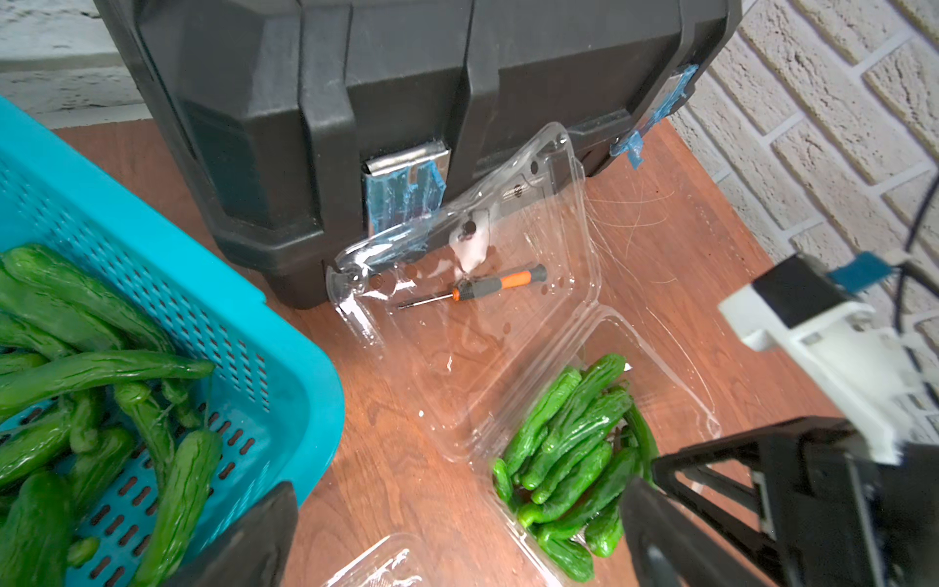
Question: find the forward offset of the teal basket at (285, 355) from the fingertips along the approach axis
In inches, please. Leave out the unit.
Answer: 1.9

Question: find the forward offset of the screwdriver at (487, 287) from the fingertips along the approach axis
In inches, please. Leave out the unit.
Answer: 8.1

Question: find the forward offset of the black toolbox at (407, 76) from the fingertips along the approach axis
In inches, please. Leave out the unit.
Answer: 3.2

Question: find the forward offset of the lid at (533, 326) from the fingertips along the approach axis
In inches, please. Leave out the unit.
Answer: 7.5

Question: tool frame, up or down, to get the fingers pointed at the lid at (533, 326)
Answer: down

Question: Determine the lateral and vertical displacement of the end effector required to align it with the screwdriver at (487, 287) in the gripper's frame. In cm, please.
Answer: 2.1 to the right, 3.7 down

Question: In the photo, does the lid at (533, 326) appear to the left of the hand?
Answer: No.

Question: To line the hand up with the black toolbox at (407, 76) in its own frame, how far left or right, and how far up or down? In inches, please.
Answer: 0.8 to the left, 4.0 up

